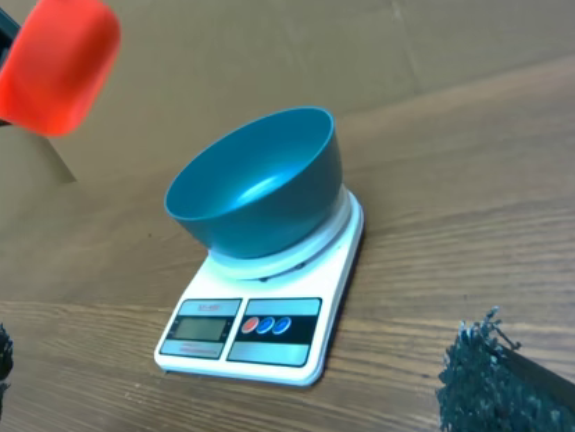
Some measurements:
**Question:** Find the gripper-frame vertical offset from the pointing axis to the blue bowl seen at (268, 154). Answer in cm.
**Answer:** Down 9.5 centimetres

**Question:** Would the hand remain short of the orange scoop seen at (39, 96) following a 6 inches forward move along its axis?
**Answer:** No

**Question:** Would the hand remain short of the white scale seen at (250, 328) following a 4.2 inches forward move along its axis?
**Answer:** Yes

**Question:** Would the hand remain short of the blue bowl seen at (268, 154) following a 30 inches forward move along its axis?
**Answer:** No

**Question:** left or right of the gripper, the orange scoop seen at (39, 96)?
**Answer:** Left

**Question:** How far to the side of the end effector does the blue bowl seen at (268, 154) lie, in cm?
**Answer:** Right 3.6 centimetres

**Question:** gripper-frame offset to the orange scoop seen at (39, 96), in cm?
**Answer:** Left 7.2 centimetres; up 3.3 centimetres; forward 9.2 centimetres

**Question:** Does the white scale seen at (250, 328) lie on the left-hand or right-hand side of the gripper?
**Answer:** Right

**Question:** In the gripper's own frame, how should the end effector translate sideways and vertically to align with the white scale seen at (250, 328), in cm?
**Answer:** Right 1.3 centimetres; down 17.1 centimetres

